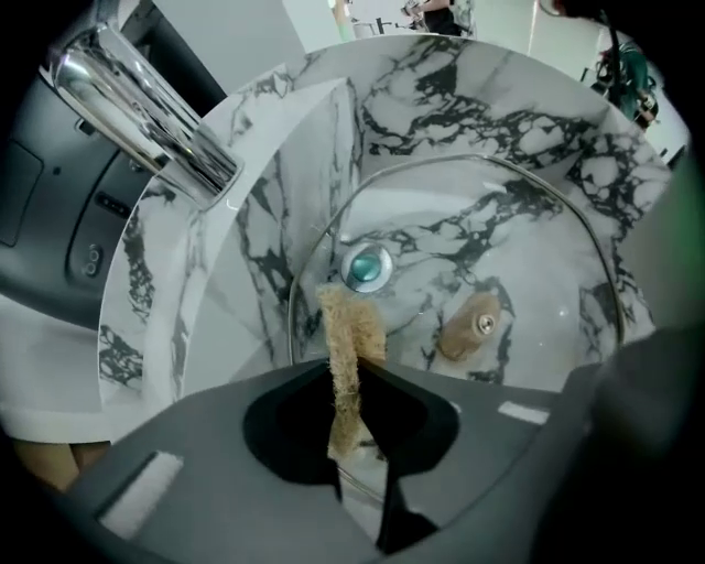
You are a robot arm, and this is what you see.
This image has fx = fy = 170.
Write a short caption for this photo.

Gripper over a marble-patterned sink

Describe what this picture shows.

A dark gripper holds a rough tan piece of material over a black-and-white marbled sink with a metal faucet, a teal-centered drain and a brown object with a small metal piece on it.

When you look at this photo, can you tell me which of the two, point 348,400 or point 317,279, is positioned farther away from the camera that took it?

point 317,279

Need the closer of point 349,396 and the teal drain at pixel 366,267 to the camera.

Closer: point 349,396

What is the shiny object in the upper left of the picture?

It is a chrome faucet.

